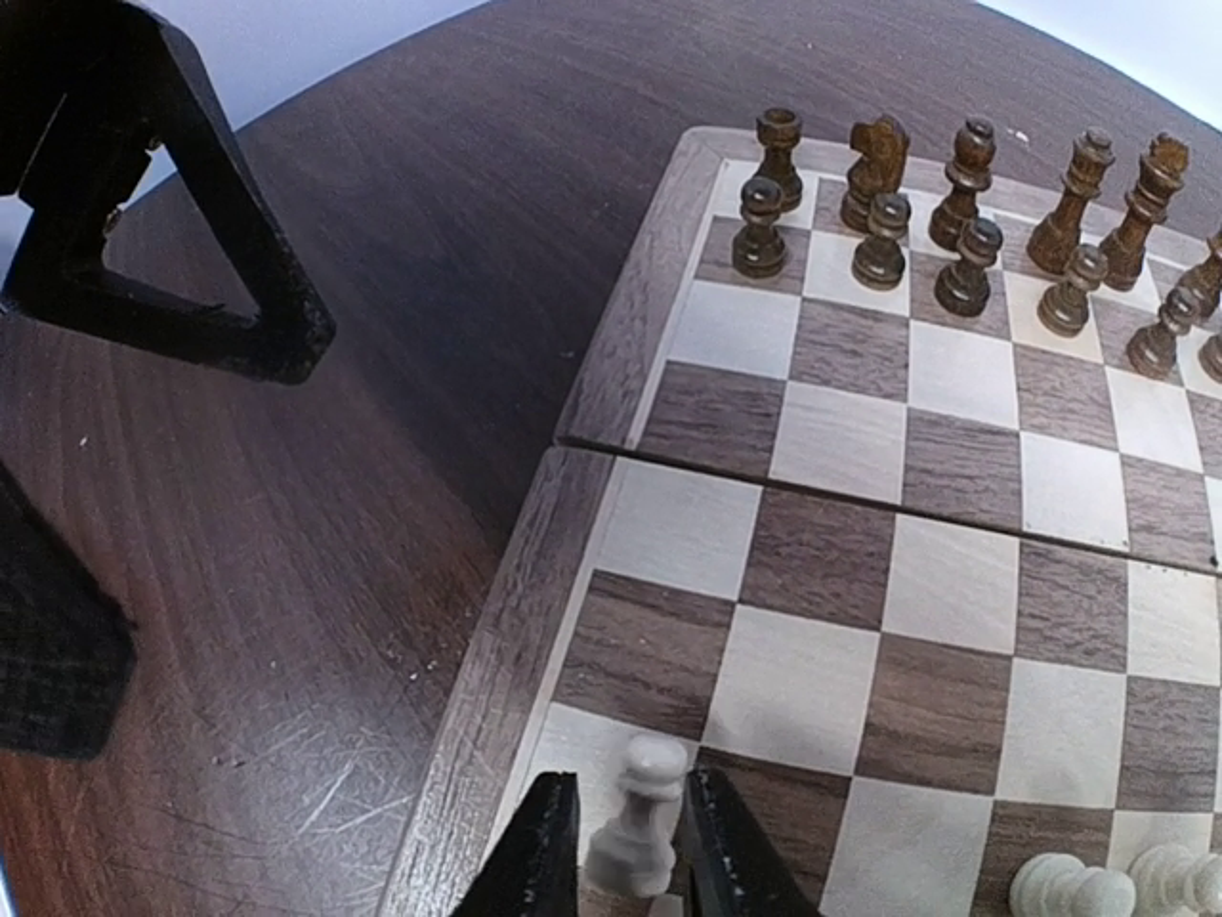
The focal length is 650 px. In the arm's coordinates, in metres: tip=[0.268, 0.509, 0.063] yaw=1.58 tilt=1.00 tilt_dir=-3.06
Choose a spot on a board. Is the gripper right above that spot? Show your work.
Board: pixel (808, 381)
Spot straight below the gripper: (656, 809)
Gap right in the image ~ 0.044 m
Gap up in the image ~ 0.094 m
Image right, in the arm's axes = (cos(yaw), sin(yaw)) = (cos(1.58), sin(1.58)) = (-0.009, 1.000)
Image up, in the arm's axes = (-sin(yaw), cos(yaw)) = (-1.000, -0.009)
Move = gap right * image right + gap up * image up = 0.044 * (-0.009, 1.000) + 0.094 * (-1.000, -0.009) = (-0.094, 0.043) m
New position = tip + move = (0.268, 0.509) + (-0.094, 0.043) = (0.174, 0.552) m
Length of the move = sqrt((-0.094)**2 + 0.043**2) = 0.103 m
Lined up (within 0.02 m)? 0.103 >= 0.02, so no
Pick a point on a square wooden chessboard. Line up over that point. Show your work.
Square wooden chessboard: pixel (875, 549)
Spot straight below the gripper: (656, 809)
Gap right in the image ~ 0.051 m
Gap up in the image ~ 0.049 m
Image right, in the arm's axes = (cos(yaw), sin(yaw)) = (cos(1.58), sin(1.58)) = (-0.009, 1.000)
Image up, in the arm's axes = (-sin(yaw), cos(yaw)) = (-1.000, -0.009)
Move = gap right * image right + gap up * image up = 0.051 * (-0.009, 1.000) + 0.049 * (-1.000, -0.009) = (-0.049, 0.051) m
New position = tip + move = (0.268, 0.509) + (-0.049, 0.051) = (0.219, 0.560) m
Length of the move = sqrt((-0.049)**2 + 0.051**2) = 0.071 m
Lined up to begin with (within 0.02 m)? 0.071 >= 0.02, so no
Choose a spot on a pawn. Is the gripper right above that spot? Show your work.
Pawn: pixel (875, 258)
Spot straight below the gripper: (656, 809)
Gap right in the image ~ 0.069 m
Gap up in the image ~ 0.127 m
Image right, in the arm's axes = (cos(yaw), sin(yaw)) = (cos(1.58), sin(1.58)) = (-0.009, 1.000)
Image up, in the arm's axes = (-sin(yaw), cos(yaw)) = (-1.000, -0.009)
Move = gap right * image right + gap up * image up = 0.069 * (-0.009, 1.000) + 0.127 * (-1.000, -0.009) = (-0.128, 0.068) m
New position = tip + move = (0.268, 0.509) + (-0.128, 0.068) = (0.140, 0.577) m
Length of the move = sqrt((-0.128)**2 + 0.068**2) = 0.145 m
Lined up (within 0.02 m)? 0.145 >= 0.02, so no
